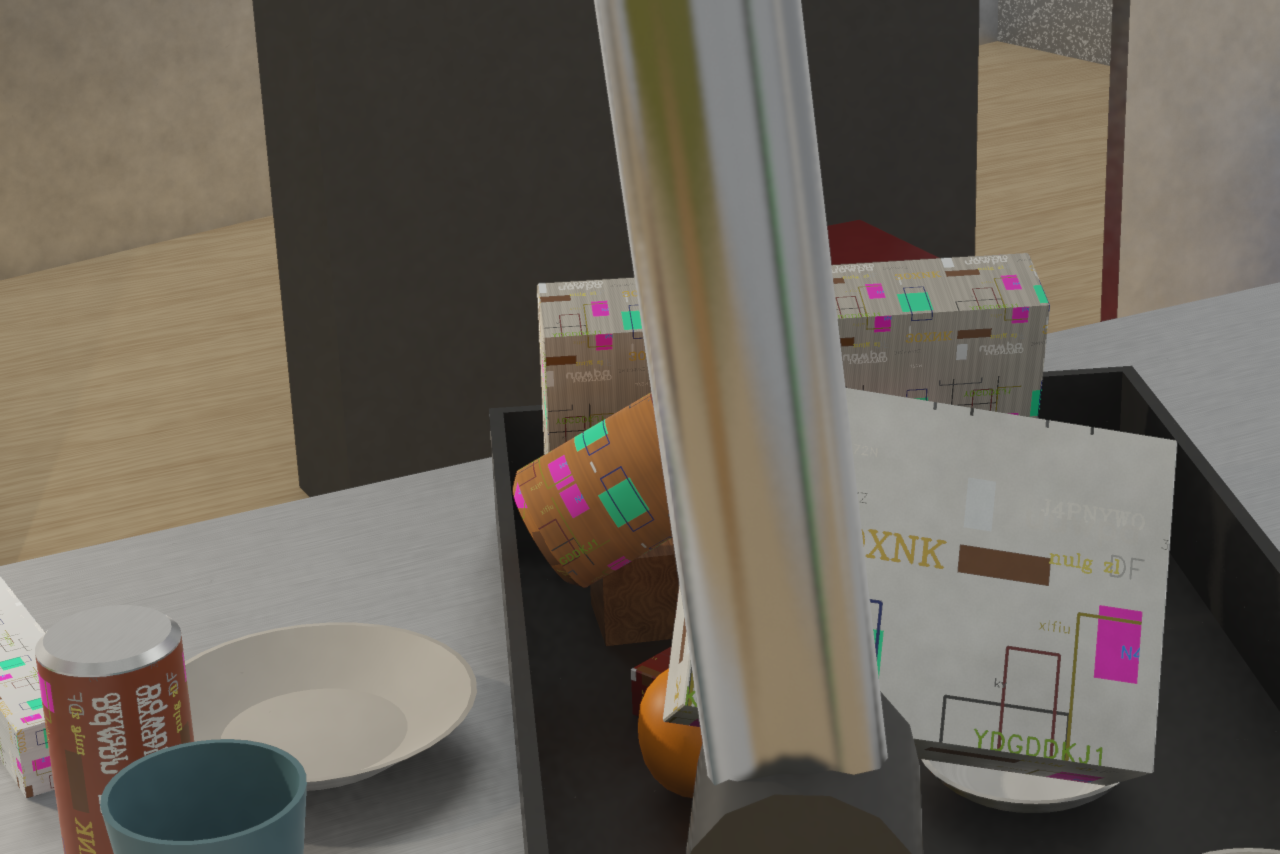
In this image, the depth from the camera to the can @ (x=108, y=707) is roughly 1.09 m.
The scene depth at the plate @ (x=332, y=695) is 1.29 m.
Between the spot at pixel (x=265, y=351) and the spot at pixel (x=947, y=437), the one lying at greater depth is the spot at pixel (x=265, y=351).
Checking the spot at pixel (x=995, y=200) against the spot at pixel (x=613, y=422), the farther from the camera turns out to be the spot at pixel (x=995, y=200).
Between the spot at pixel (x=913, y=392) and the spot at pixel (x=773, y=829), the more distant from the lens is the spot at pixel (x=913, y=392).
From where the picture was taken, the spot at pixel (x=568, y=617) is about 1.37 m away.
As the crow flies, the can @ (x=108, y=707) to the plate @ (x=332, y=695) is 0.22 m.
